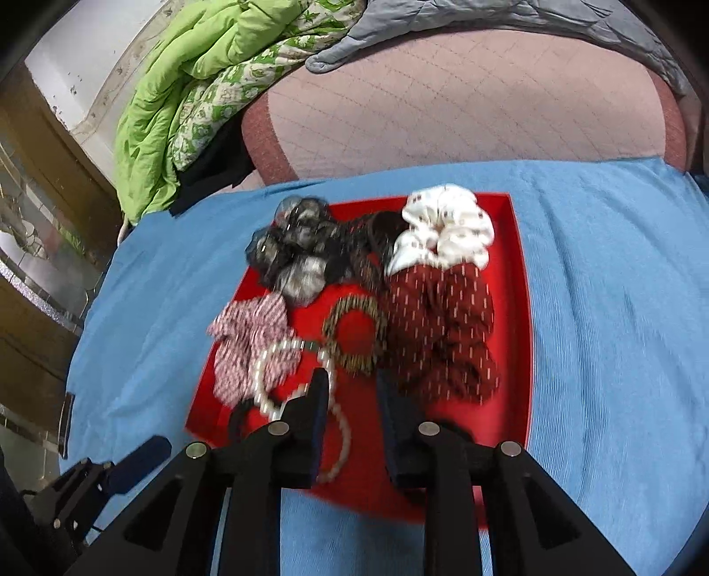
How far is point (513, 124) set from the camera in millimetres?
241

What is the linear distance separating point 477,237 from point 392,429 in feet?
0.489

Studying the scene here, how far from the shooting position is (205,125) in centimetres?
35.0

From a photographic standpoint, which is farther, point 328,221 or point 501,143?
point 501,143

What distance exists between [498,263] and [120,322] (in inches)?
22.71

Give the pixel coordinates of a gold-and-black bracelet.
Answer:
(355, 332)

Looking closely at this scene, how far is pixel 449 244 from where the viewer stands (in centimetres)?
18.0

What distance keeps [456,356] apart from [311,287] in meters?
0.131

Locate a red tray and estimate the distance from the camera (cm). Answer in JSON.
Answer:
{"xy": [514, 310], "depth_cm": 16.5}

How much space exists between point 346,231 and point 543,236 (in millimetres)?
174

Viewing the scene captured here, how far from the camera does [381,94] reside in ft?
0.884

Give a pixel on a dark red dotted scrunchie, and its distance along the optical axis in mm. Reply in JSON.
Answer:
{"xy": [443, 328], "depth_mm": 156}

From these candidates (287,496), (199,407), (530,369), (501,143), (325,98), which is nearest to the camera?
(530,369)

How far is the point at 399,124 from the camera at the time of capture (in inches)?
11.58

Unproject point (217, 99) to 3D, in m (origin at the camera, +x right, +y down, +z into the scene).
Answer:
(-0.214, -0.336, 0.308)

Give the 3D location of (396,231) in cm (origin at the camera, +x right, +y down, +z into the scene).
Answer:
(3.6, -5.8, 20.4)

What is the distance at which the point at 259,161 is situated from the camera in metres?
0.398

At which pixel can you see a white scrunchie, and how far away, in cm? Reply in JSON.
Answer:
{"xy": [448, 226], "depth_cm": 18.2}

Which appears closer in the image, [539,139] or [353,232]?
[353,232]

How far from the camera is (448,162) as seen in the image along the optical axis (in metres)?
0.316

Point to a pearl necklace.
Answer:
(275, 368)

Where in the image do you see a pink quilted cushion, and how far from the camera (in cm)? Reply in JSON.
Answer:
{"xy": [465, 111], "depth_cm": 25.3}

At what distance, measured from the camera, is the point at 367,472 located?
0.150m
